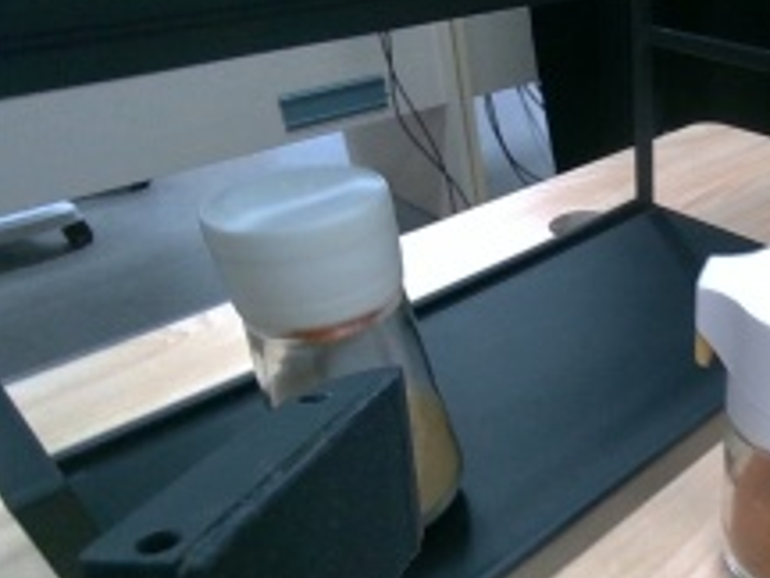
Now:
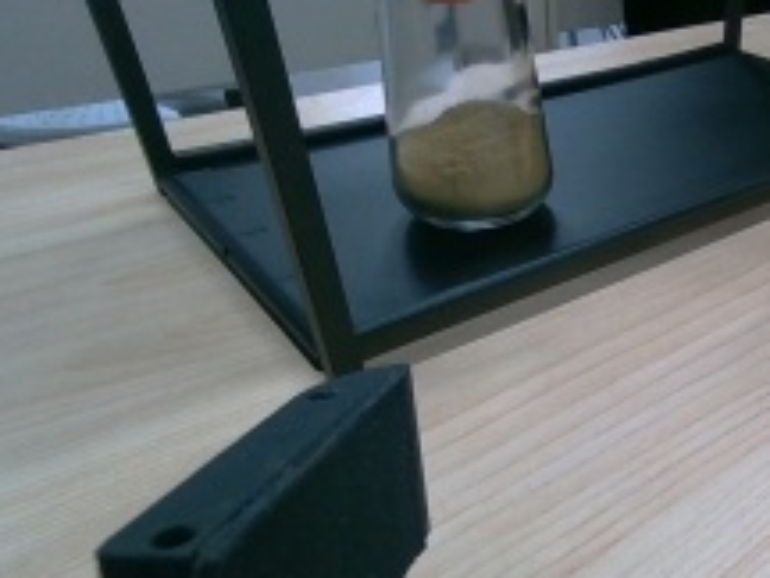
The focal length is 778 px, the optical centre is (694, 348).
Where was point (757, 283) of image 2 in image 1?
[685, 570]
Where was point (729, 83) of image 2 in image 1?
[643, 258]
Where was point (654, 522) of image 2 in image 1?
out of view
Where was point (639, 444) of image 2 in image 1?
out of view
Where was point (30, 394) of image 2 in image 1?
out of view
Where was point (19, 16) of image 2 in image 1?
out of view
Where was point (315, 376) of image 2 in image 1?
out of view
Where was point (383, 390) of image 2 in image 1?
on the gripper
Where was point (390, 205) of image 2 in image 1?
hidden
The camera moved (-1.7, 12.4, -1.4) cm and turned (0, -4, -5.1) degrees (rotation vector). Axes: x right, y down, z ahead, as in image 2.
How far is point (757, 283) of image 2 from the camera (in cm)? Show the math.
Same point in image 1: (685, 570)
Lens distortion: small
With the camera's turn undone = (685, 570) rotated by (0, 4, 5.1) degrees = (720, 571)
Disparity in y = 571 - 283 = 288 px
Pixels from centre = 571 - 348 = 223 px
Depth = (focal length · move down - pixels from centre · move ahead) / disparity = (778 · 12.4 - 223 · (-1.4)) / 288 = (9647.2 - (-312.2)) / 288 = 9959.4 / 288 = 34.6 cm
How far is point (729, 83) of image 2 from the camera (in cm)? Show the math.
Same point in image 1: (643, 258)
Lens distortion: small
With the camera's turn undone = (643, 258) rotated by (0, 4, 5.1) degrees = (705, 256)
Disparity in y = 256 - 83 = 173 px
Pixels from centre = 256 - 348 = -92 px
Depth = (focal length · move down - pixels from centre · move ahead) / disparity = (778 · 12.4 - (-92) · (-1.4)) / 173 = (9647.2 - 128.8) / 173 = 9518.4 / 173 = 55.0 cm
